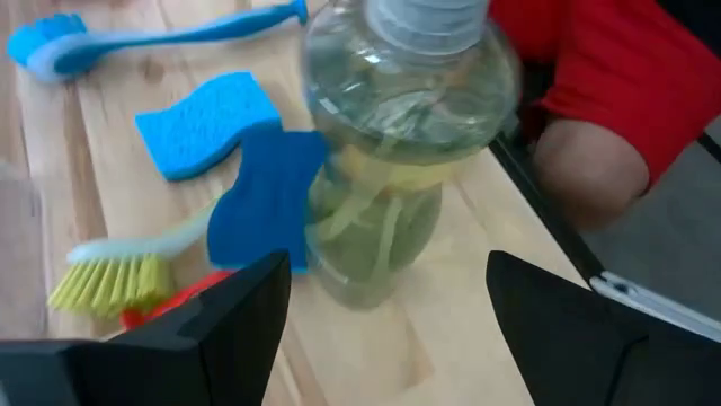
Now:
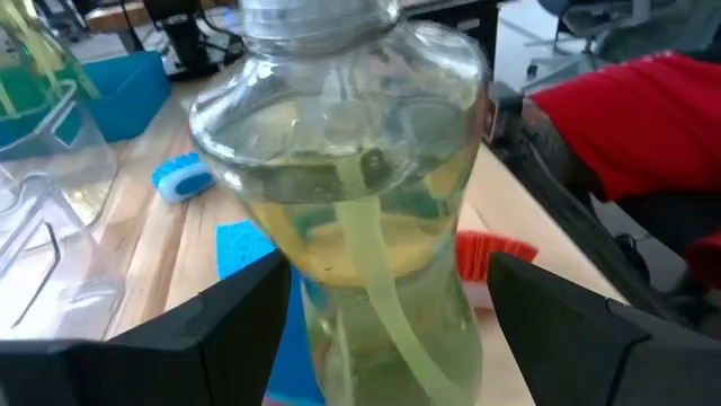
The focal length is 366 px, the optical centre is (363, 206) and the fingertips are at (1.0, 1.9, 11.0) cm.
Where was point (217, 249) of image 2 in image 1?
[145, 141]
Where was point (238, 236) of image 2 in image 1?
[166, 126]
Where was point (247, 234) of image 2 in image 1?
[174, 122]
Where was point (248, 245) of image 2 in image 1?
[183, 136]
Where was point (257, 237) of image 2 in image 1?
[188, 125]
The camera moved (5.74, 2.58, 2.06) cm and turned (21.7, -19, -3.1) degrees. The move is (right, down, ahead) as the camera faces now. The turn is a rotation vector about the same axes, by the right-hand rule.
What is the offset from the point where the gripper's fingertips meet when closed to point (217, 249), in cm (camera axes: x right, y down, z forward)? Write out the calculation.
Match in image 1: (145, 141)
Lens distortion: small
With the camera's turn undone = (145, 141) rotated by (-21.7, 19, 3.1) degrees = (287, 275)
Parallax in x = 287 - 217 = 70 px
Pixels from centre = 287 - 363 = -76 px
Depth = (focal length * move right - pixels from centre * move ahead) / parallax = (366 * 5.74 - (-76) * 2.06) / 70 = (2100.84 - (-156.56)) / 70 = 2257.4 / 70 = 32.2 cm
Right of the camera = (x - centre x) * depth / focal length = (217 - 363) * 32.2 / 366 = -12.8 cm
Down from the camera = (y - centre y) * depth / focal length = (249 - 206) * 32.2 / 366 = 3.8 cm
From the fingertips = (right, down, depth) - fingertips = (-12.8, 3.8, 32.2) - (1.0, 1.9, 11.0) = (-13.8, 1.9, 21.2) cm
Is that point where the fingertips would close? no
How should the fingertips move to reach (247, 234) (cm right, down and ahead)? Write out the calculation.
Match in image 1: (174, 122)
Lens distortion: small
With the camera's turn undone = (174, 122) rotated by (-21.7, 19, 3.1) degrees = (313, 259)
Parallax in x = 313 - 247 = 66 px
Pixels from centre = 313 - 363 = -50 px
Depth = (focal length * move right - pixels from centre * move ahead) / parallax = (366 * 5.74 - (-50) * 2.06) / 66 = (2100.84 - (-103)) / 66 = 2203.84 / 66 = 33.4 cm
Right of the camera = (x - centre x) * depth / focal length = (247 - 363) * 33.4 / 366 = -10.6 cm
Down from the camera = (y - centre y) * depth / focal length = (234 - 206) * 33.4 / 366 = 2.6 cm
From the fingertips = (right, down, depth) - fingertips = (-10.6, 2.6, 33.4) - (1.0, 1.9, 11.0) = (-11.6, 0.7, 22.4) cm
Is that point where the fingertips would close? no
